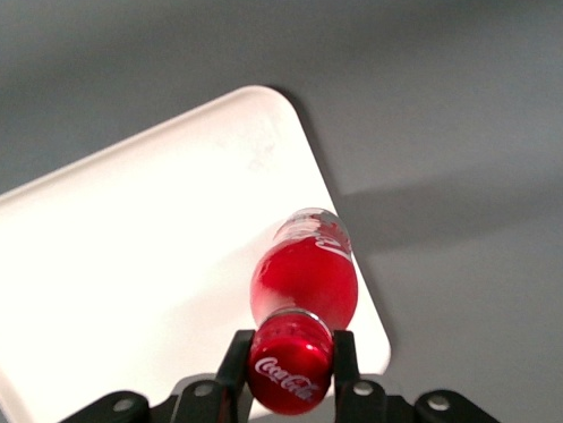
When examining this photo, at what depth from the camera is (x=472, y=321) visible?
35.5 cm

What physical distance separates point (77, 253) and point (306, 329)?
1.092 ft

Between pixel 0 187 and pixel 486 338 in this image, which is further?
pixel 0 187

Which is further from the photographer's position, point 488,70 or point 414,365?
point 414,365

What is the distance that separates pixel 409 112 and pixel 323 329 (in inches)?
9.61

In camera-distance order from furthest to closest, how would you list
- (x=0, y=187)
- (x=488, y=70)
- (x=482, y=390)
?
(x=0, y=187) > (x=482, y=390) > (x=488, y=70)

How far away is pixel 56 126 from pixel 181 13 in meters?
0.143

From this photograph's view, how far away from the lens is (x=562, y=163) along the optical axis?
1.038 ft

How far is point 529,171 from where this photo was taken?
1.057 feet

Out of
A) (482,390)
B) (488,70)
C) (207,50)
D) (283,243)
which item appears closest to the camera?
(283,243)

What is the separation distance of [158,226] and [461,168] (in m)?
0.254

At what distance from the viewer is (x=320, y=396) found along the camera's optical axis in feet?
0.401

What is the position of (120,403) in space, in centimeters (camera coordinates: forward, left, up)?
(10.6, 3.8, -4.5)

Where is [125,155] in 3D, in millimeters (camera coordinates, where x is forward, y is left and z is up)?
(373, 129, 46)

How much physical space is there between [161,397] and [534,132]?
1.296 feet

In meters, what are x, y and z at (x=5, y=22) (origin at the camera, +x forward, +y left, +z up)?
(0.366, 0.223, 0.153)

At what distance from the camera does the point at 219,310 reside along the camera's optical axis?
387 mm

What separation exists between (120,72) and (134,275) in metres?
0.171

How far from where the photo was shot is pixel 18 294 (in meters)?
0.418

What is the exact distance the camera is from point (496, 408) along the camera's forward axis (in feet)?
1.206

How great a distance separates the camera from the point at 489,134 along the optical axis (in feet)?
1.054

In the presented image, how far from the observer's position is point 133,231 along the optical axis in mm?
385
